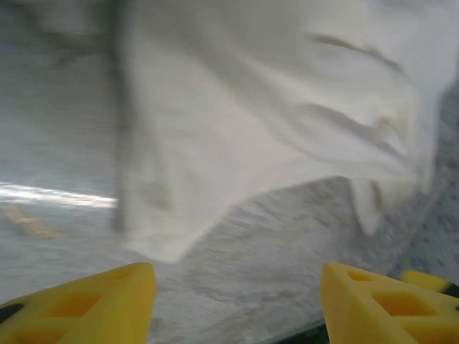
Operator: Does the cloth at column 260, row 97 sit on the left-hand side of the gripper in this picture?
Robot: No
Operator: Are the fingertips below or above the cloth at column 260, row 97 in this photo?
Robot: Below
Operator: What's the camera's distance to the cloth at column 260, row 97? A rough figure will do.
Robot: 8 inches
